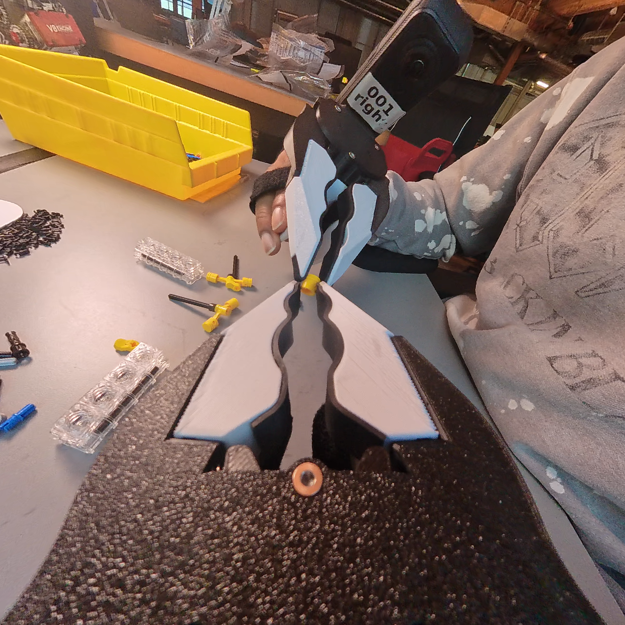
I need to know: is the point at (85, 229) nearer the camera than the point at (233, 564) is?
no
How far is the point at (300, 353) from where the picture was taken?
24.0cm
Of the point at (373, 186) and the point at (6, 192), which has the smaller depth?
the point at (373, 186)
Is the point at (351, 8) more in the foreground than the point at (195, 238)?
no
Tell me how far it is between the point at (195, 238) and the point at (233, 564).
34.1cm
